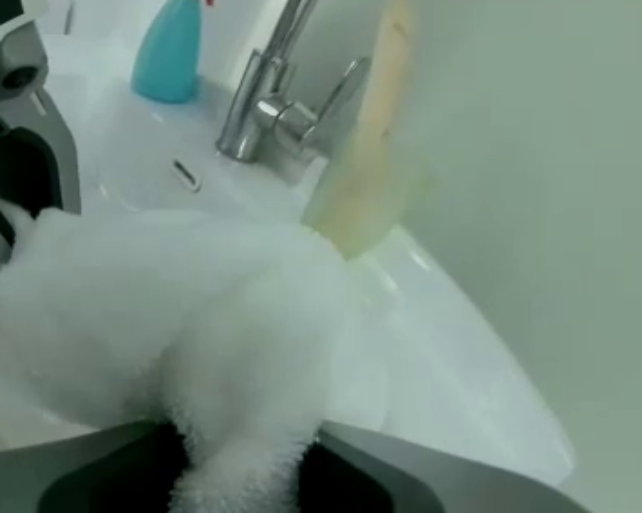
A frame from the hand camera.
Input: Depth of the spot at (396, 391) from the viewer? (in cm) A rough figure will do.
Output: Approximately 19 cm
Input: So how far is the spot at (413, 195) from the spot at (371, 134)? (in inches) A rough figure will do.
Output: Approximately 2 in
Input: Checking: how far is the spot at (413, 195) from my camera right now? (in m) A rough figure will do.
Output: Approximately 0.22 m
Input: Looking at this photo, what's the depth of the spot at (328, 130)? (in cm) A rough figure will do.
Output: Approximately 26 cm
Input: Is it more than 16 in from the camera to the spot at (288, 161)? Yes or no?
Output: No
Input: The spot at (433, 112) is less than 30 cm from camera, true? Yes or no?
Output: No
